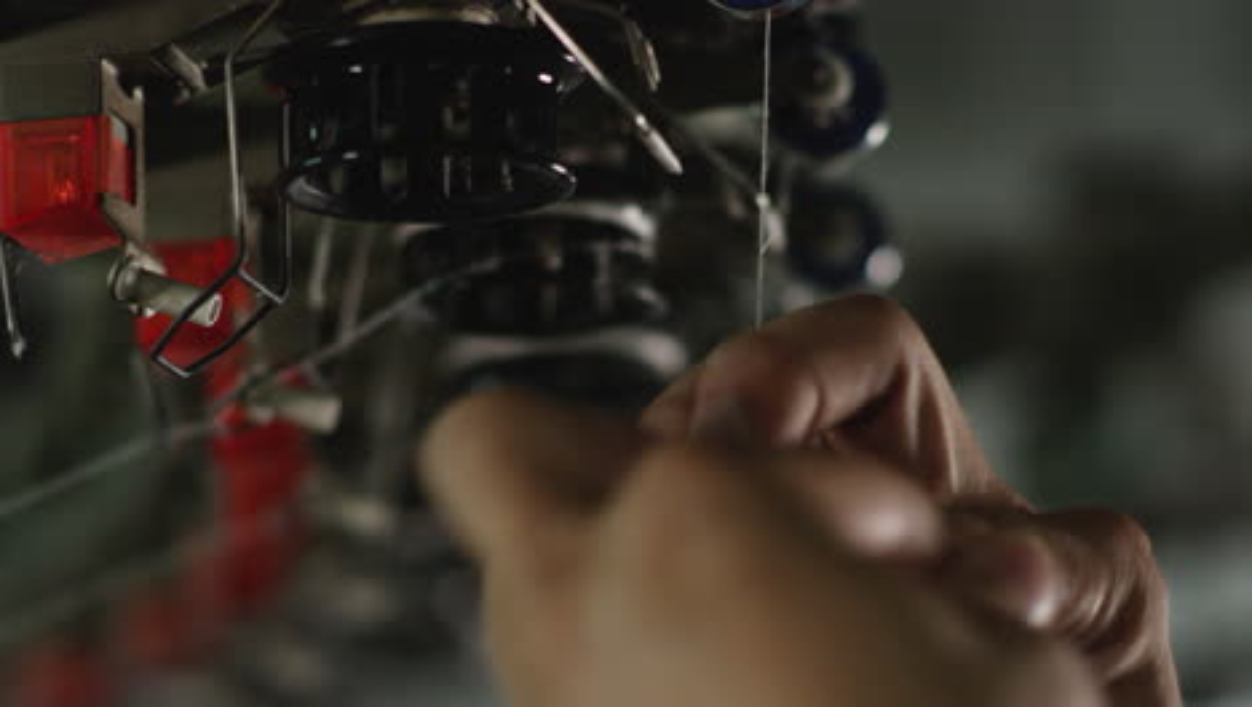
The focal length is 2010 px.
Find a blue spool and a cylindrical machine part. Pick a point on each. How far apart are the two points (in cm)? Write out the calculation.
Blue spool: at (846, 121), depth ~ 41.3 cm
Cylindrical machine part: at (424, 121), depth ~ 29.6 cm
Offset in the image plane ~ 7.6 cm
Depth offset = 41.3 - 29.6 = 11.7 cm
Straight-line distance = sqrt(offset in the image plane**2 + depth offset**2) = sqrt(7.6**2 + 11.7**2) = 14.0 cm
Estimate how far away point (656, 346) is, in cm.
44.9
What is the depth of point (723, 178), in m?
0.389
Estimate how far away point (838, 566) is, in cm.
21.5
